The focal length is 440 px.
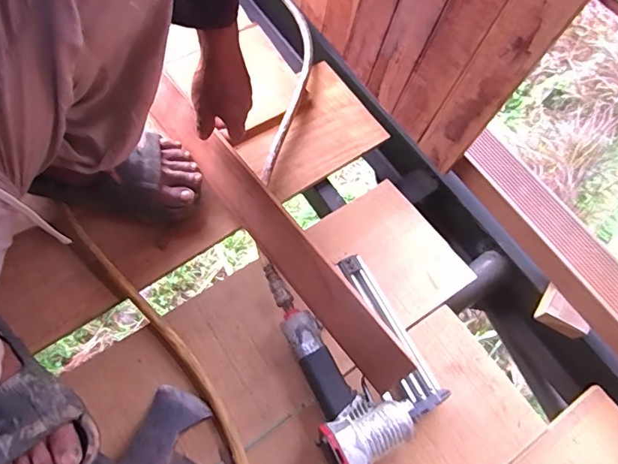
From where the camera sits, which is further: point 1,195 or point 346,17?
point 346,17

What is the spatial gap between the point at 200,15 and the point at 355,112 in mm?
385

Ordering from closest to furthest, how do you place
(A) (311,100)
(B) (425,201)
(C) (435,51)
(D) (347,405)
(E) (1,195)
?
(E) (1,195) < (D) (347,405) < (C) (435,51) < (A) (311,100) < (B) (425,201)

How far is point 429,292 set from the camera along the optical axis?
635 mm

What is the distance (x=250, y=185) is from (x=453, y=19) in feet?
1.052

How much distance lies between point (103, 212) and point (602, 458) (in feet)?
2.344

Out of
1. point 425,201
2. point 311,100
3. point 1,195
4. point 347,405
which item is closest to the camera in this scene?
point 1,195

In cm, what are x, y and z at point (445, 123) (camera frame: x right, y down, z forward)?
(19.3, -15.4, 64.7)

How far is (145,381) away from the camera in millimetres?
539

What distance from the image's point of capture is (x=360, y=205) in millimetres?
675

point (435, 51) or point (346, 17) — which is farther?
point (346, 17)

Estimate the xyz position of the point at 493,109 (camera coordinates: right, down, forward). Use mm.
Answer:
(226, -152, 568)

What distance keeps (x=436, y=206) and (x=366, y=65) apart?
27.3cm

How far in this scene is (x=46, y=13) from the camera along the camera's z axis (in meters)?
0.309

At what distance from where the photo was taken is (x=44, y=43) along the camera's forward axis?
32.8 cm

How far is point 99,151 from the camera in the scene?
498 millimetres

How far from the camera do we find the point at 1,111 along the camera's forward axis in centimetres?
36.3

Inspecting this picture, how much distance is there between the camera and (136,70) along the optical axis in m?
0.434

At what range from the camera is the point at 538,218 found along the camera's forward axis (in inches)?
25.12

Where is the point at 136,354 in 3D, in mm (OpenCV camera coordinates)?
(-221, 156, 552)

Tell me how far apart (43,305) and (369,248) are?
0.453 meters

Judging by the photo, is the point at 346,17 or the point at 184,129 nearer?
the point at 184,129

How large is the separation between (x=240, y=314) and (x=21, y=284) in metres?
0.301
